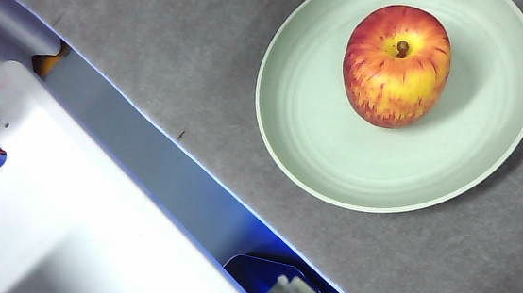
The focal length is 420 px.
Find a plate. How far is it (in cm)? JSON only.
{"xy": [361, 166], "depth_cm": 32.1}
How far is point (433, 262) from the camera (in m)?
0.293
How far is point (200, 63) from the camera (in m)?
0.389
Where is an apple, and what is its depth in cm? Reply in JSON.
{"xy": [398, 53], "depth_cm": 26.8}
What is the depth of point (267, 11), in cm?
38.3
